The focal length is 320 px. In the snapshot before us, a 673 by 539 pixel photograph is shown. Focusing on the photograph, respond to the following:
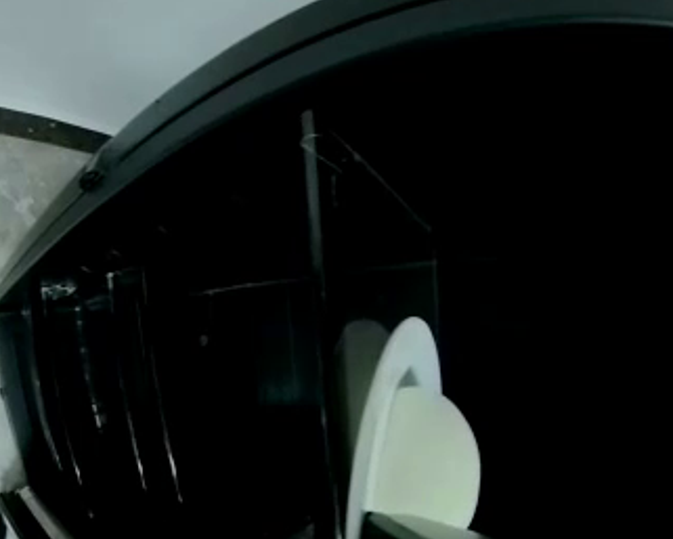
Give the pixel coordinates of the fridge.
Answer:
[602,135]

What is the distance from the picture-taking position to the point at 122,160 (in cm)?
14.4

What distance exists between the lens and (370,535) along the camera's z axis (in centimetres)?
7.4

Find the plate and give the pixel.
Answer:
(397, 449)

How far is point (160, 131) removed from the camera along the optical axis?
0.122m

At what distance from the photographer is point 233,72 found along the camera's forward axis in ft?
0.349

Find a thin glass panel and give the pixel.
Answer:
(313,282)

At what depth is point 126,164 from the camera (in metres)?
0.142

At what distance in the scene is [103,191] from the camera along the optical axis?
0.147 metres

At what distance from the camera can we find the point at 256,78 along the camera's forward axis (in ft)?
0.331

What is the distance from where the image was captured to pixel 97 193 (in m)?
0.149
